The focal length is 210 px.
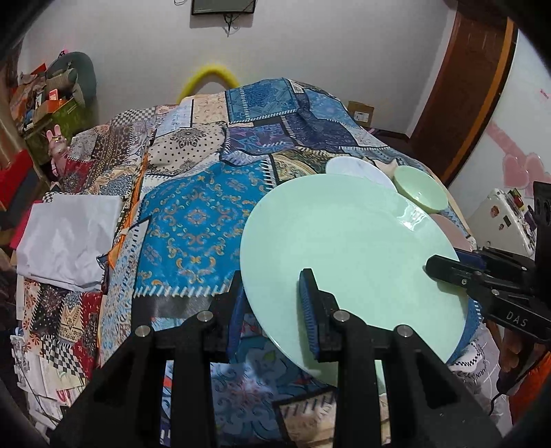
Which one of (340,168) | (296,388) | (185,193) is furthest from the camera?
(340,168)

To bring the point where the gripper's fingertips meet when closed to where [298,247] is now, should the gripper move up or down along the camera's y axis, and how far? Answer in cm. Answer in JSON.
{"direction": "up", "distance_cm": 2.0}

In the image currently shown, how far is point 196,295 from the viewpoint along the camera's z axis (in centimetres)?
22.9

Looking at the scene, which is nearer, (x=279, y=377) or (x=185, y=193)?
(x=279, y=377)

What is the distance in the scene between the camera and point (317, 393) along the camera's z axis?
6.40 inches

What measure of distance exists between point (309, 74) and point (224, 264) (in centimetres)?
156.9

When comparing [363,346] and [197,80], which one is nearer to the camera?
[363,346]

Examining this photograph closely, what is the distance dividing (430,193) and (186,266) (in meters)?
0.495

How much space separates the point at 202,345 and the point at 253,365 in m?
0.169

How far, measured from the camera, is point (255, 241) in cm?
11.7

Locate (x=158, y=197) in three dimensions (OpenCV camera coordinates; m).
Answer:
(-0.198, -0.042, 0.315)

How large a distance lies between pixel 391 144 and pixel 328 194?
2147 mm

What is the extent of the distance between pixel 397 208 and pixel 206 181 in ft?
0.964

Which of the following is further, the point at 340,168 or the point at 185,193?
the point at 340,168

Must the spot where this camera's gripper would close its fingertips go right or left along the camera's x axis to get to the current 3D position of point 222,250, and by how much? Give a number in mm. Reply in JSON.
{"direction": "left", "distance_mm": 71}

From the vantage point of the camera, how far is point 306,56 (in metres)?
1.153

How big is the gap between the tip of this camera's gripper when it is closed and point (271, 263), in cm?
2.1

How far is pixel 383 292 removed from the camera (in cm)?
12.3

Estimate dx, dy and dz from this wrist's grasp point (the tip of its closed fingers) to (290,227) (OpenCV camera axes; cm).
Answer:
(0.9, -3.2, 0.1)

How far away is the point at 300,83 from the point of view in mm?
702

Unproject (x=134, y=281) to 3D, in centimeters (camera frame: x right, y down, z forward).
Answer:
(-18.9, 7.7, 22.7)

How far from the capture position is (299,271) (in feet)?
0.389

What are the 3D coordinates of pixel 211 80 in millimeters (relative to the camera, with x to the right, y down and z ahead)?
(-438, -964, 1149)

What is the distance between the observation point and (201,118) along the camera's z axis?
0.627 meters

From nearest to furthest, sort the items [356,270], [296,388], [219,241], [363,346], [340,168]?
[363,346] < [356,270] < [296,388] < [219,241] < [340,168]

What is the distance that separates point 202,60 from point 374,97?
1458mm

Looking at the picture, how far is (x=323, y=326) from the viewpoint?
0.237 ft
